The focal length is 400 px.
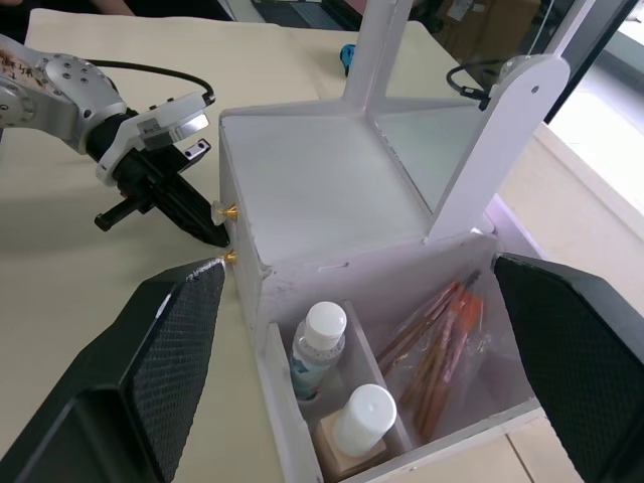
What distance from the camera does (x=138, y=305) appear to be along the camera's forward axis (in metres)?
0.069

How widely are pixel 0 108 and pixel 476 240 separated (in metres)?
0.366

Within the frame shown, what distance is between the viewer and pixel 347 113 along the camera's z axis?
355 mm

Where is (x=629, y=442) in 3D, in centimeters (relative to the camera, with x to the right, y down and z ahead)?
(4.7, 3.1, 6.0)

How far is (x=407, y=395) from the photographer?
11.65 inches

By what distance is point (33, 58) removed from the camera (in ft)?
0.984

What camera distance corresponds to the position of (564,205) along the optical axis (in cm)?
53.5

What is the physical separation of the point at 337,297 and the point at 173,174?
0.558ft

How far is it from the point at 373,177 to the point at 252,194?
97 mm

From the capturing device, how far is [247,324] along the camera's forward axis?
12.91 inches

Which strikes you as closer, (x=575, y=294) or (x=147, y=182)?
(x=575, y=294)

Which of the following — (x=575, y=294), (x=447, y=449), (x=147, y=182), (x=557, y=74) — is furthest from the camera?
(x=147, y=182)

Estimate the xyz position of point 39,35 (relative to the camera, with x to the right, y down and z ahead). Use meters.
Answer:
(-0.401, -0.286, 0.551)

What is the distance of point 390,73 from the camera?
314mm

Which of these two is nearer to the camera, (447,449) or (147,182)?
(447,449)

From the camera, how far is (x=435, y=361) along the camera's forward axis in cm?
29.5

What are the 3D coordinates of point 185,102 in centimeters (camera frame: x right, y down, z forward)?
(-10.1, -10.0, 28.9)

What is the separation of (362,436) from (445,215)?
13.7 centimetres

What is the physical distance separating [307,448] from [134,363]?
196 mm

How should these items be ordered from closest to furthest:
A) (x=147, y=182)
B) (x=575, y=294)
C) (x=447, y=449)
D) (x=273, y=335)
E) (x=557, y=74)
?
(x=575, y=294)
(x=557, y=74)
(x=447, y=449)
(x=273, y=335)
(x=147, y=182)

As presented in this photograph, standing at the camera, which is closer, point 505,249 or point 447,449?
point 447,449

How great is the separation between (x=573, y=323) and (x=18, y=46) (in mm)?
394

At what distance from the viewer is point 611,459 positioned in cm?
6.4
